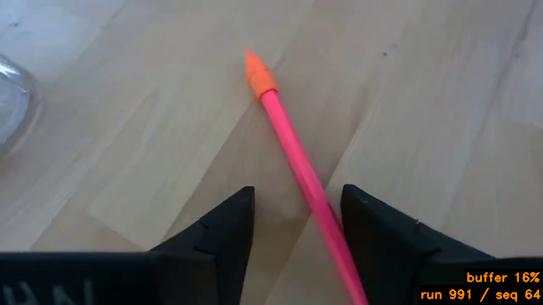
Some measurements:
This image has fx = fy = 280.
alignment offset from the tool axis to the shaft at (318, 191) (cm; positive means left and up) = [-0.4, 1.6]
